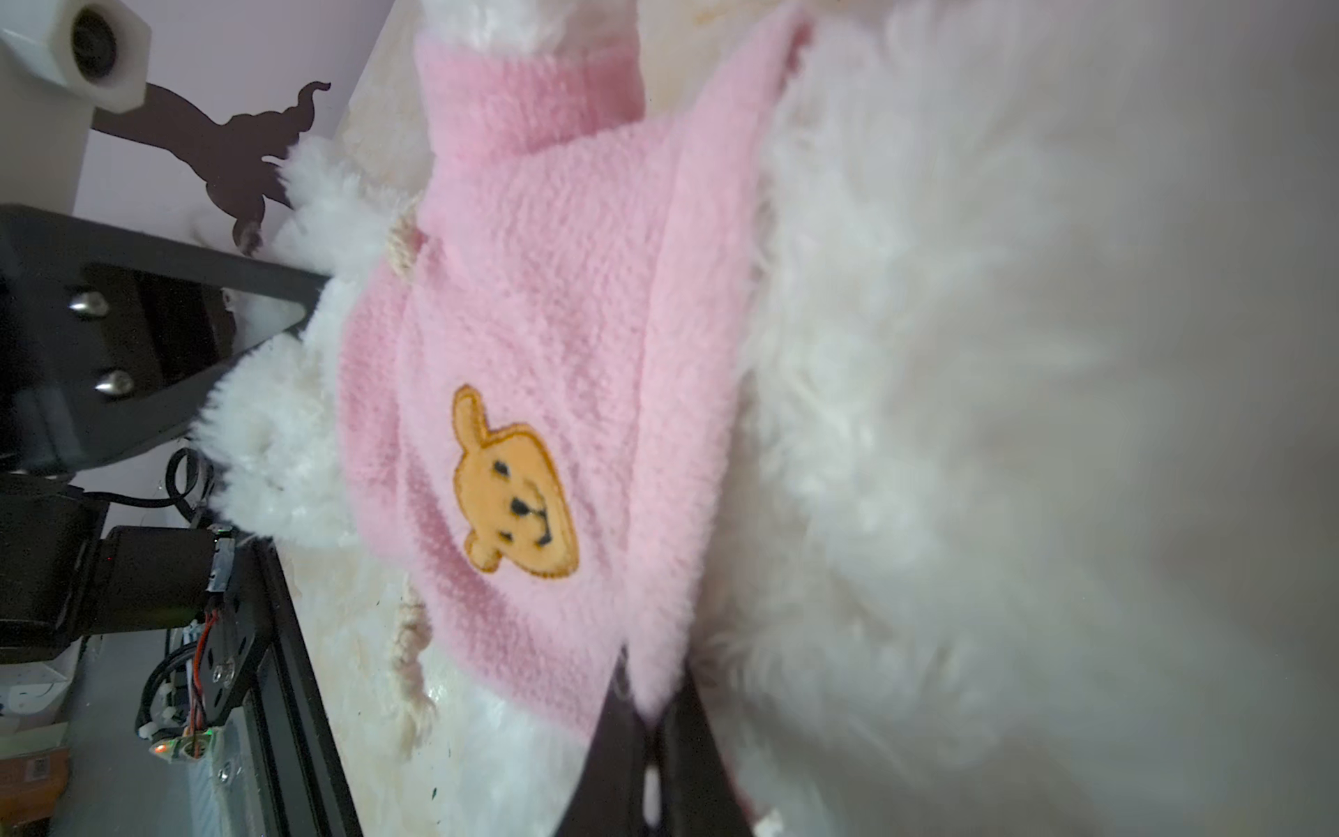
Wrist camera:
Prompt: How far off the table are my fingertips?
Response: 49 mm

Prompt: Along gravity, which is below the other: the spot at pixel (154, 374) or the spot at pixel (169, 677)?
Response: The spot at pixel (169, 677)

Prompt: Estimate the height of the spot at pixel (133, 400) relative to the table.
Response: 111 mm

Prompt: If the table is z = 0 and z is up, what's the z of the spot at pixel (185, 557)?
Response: 34 mm

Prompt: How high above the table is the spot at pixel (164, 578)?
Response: 42 mm

